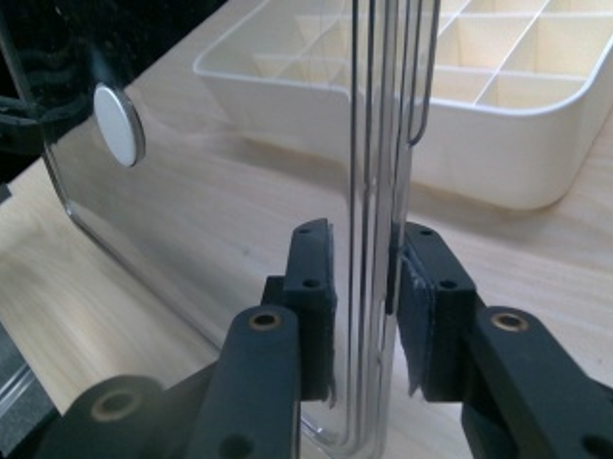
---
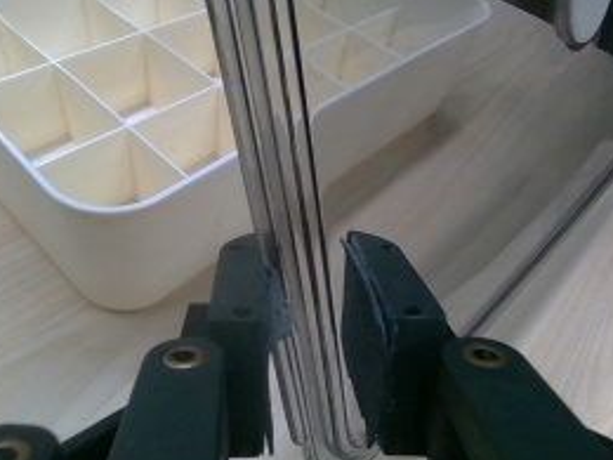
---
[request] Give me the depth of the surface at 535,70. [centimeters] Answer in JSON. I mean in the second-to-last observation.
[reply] {"value_cm": 28.5}
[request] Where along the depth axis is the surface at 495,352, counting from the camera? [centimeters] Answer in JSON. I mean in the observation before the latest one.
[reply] {"value_cm": 6.2}
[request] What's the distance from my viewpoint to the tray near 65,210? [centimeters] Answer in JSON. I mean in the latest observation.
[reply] {"value_cm": 16.4}
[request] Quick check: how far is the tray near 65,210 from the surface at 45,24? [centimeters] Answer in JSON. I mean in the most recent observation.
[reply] {"value_cm": 19.6}
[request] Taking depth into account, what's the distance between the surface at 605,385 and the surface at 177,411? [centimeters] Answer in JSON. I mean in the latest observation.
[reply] {"value_cm": 25.8}
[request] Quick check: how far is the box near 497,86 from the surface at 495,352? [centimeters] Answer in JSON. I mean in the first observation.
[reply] {"value_cm": 22.8}
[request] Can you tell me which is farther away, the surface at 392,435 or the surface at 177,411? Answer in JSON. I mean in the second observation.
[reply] {"value": "surface at 392,435"}
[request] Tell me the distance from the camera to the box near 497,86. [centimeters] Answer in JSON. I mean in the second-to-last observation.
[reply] {"value_cm": 24.5}
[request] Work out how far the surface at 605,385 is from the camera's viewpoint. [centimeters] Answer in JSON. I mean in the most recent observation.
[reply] {"value_cm": 25.7}
